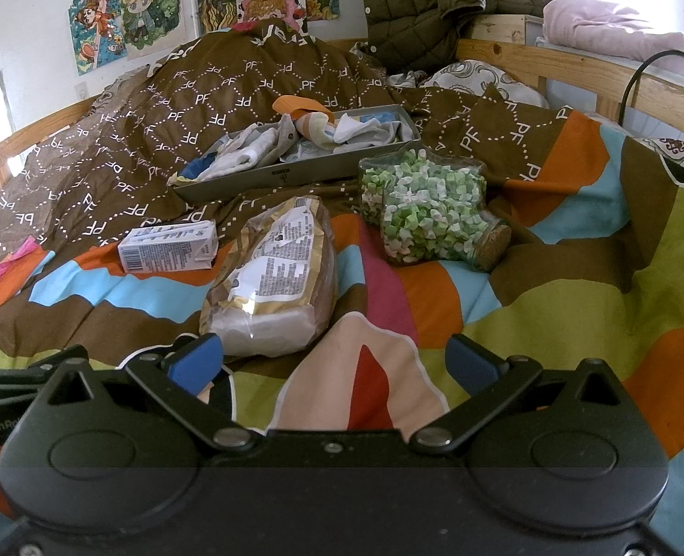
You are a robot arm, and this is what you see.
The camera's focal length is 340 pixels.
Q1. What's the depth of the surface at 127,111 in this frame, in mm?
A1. 743 mm

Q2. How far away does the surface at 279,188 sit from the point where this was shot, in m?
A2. 0.452 m

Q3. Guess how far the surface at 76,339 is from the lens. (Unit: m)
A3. 0.226 m

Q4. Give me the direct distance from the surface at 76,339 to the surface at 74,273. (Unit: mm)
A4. 131 mm

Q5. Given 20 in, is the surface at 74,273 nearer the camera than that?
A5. yes

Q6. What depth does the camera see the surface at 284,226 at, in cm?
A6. 26.5 cm

